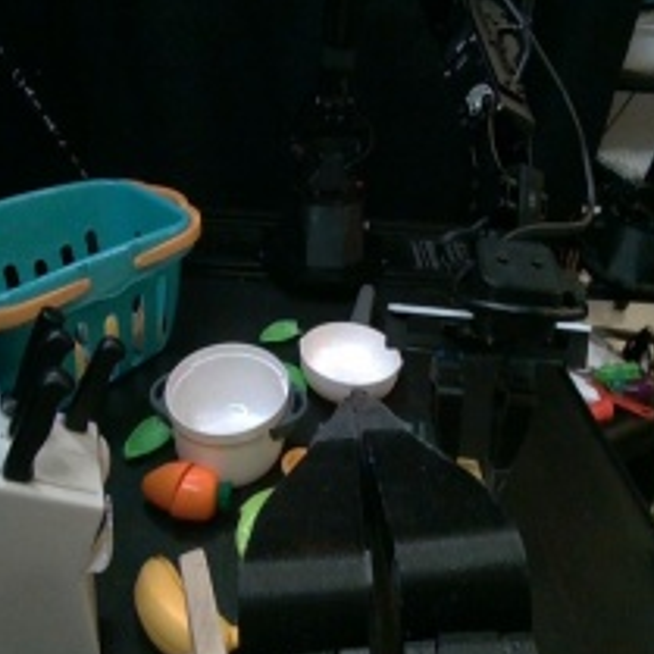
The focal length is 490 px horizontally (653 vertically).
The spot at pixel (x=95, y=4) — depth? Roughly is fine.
0.85 meters.
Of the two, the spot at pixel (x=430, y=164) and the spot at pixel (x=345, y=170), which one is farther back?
The spot at pixel (x=430, y=164).
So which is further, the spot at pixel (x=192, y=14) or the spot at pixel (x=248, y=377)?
The spot at pixel (x=192, y=14).
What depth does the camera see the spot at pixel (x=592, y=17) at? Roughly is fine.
0.84 meters.
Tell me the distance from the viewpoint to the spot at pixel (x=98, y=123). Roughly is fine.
0.92 meters.
